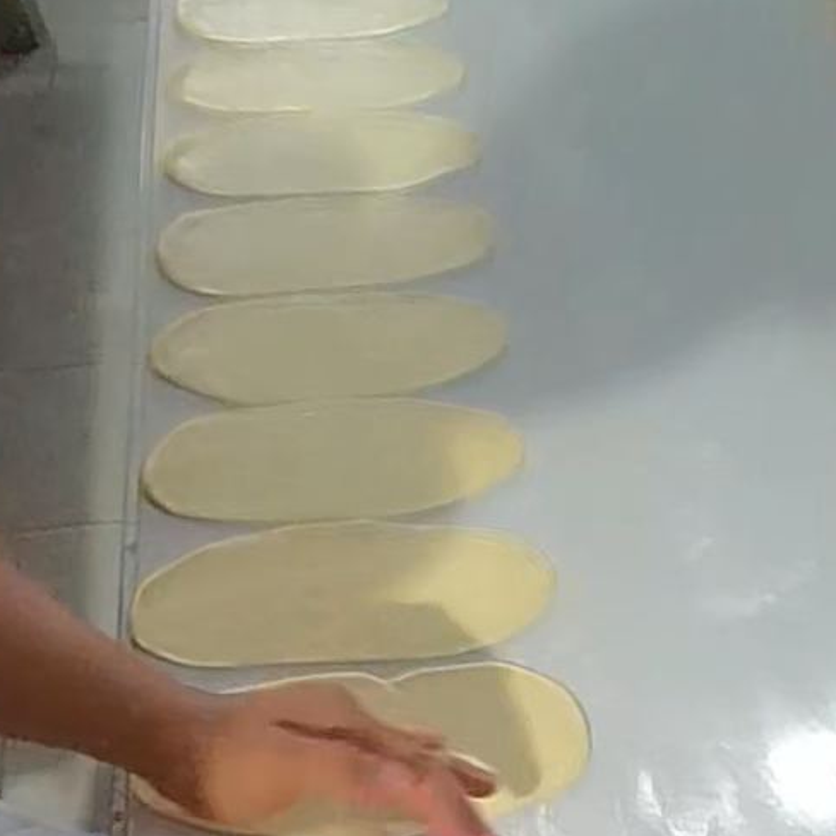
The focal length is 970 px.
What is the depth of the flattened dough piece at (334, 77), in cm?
80.6
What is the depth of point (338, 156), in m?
0.75
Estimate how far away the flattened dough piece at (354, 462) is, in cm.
60.9
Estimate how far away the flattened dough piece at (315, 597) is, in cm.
56.5
